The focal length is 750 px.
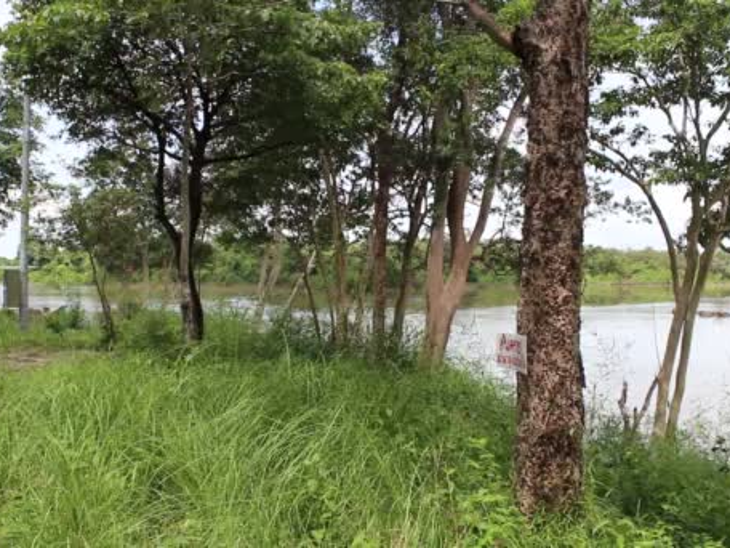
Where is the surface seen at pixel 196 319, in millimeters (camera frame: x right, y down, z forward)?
(-1477, 399, 6475)

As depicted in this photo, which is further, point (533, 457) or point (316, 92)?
point (316, 92)

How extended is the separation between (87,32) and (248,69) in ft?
4.36

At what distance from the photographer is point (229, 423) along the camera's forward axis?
3473mm

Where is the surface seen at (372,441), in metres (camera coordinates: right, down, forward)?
(0.03, 0.77, 3.45)

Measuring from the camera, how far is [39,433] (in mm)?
3537

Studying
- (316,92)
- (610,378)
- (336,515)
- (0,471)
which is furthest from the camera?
(610,378)

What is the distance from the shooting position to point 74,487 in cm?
289

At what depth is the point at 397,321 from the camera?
8532mm

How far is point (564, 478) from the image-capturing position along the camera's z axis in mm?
2933

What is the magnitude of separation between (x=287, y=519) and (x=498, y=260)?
7165 mm

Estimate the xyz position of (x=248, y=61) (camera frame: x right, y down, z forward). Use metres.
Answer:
(-0.95, -1.73, 6.06)

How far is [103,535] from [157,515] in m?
0.29

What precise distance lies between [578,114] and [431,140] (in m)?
5.13

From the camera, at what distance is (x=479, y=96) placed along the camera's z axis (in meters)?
7.94

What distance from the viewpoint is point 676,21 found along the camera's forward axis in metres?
6.07

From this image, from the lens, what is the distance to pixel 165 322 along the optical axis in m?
8.24

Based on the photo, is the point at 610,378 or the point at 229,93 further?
the point at 610,378

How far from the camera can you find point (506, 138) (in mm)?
8061

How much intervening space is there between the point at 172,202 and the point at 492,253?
412cm

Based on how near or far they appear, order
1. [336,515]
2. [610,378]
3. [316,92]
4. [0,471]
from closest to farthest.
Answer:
[336,515] < [0,471] < [316,92] < [610,378]

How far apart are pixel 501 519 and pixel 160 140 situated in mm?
5288

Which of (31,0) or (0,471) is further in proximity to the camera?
(31,0)
